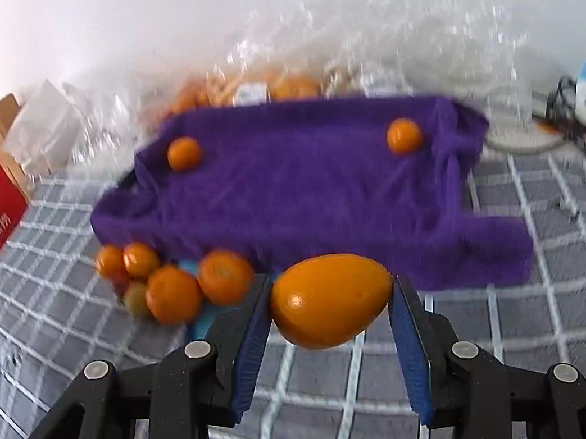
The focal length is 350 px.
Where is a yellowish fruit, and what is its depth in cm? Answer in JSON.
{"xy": [325, 299], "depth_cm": 10.0}
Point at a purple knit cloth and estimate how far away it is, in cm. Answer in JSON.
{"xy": [291, 182], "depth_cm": 32.3}
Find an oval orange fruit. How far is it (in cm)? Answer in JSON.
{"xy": [226, 274], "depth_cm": 22.3}
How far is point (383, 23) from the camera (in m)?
0.41
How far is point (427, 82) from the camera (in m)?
0.39
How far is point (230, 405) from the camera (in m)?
0.06
